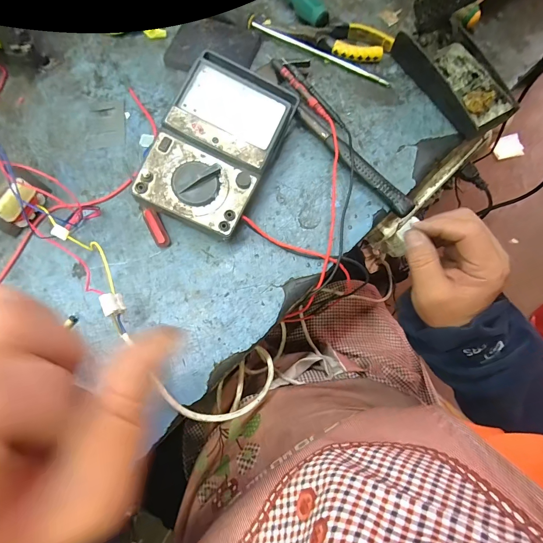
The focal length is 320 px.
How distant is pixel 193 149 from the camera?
1.092ft

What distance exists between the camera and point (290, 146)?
1.285 feet

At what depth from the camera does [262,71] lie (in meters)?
0.395

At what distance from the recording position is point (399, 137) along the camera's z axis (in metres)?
0.396

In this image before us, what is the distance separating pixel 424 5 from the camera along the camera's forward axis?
1.226ft

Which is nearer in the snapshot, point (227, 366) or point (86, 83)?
point (227, 366)

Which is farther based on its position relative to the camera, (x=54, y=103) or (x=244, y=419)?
(x=54, y=103)

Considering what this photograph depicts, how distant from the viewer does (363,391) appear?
38.7 cm

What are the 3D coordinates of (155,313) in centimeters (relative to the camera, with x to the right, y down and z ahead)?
(-12.2, 4.4, 34.0)

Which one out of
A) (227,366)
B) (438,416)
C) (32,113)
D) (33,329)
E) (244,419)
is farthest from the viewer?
(32,113)

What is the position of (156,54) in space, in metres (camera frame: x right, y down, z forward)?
(-0.153, -0.289, 0.433)

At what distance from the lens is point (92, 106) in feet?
1.337

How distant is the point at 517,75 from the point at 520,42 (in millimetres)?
71

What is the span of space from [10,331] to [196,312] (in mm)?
250

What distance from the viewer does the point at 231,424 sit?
0.372 metres

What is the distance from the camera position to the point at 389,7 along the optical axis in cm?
45.3

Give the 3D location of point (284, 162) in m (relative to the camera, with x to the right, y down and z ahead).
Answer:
(0.016, -0.130, 0.386)

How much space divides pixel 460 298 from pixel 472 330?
0.104 ft

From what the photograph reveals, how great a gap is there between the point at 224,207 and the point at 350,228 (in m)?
0.143

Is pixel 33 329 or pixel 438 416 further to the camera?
pixel 438 416

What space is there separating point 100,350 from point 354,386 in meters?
0.290

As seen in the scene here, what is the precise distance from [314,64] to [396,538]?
484 mm

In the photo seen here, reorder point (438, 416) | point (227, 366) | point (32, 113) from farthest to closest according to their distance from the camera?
point (32, 113), point (227, 366), point (438, 416)
